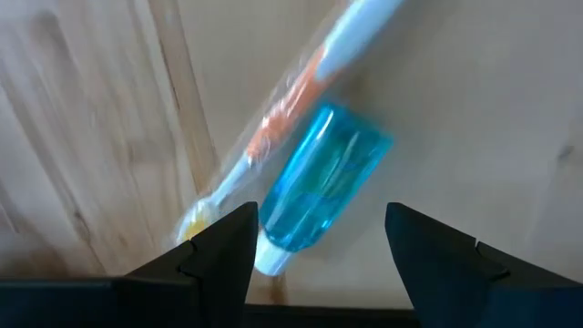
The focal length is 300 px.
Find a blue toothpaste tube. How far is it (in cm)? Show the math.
Position in the image: (318, 186)
Endpoints: (280, 173), (340, 214)
Apparent size = √((340 - 280)² + (214 - 173)²) = 73 px
Actual size ≈ 3.8 cm
Distance = focal length × actual size / apparent size = 300 × 3.8 / 73 = 15.6 cm
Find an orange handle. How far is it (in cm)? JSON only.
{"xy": [291, 118], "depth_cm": 13.9}
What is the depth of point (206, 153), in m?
0.15
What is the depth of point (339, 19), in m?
0.12
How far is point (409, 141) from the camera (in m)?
0.14
